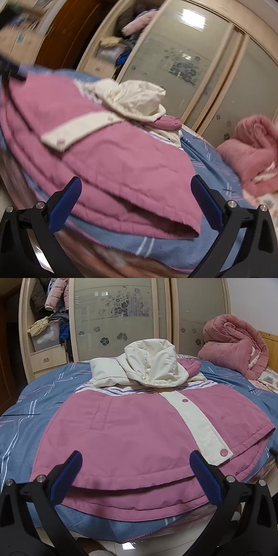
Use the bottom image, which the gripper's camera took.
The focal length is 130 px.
Query: Say whether the surface at (154, 434) is located less than 48 centimeters from the camera that shot this.
Result: Yes.
Query: What's farther from the viewpoint: the rolled pink quilt at (233, 344) or the white hood at (154, 363)? Tell me briefly.
Result: The rolled pink quilt.
Query: Estimate depth: the pink padded jacket at (131, 432). Tell me briefly.
Result: Roughly 20.7 centimeters.
Query: Which is farther out, the surface at (74, 502) or the white snap placket at (199, 423)? Tell me briefly.
Result: The white snap placket at (199, 423) is further away.
Query: distance from the surface at (154, 434) to the white snap placket at (199, 423)? Tell me briefly.
Result: Estimated: 9.9 centimeters.
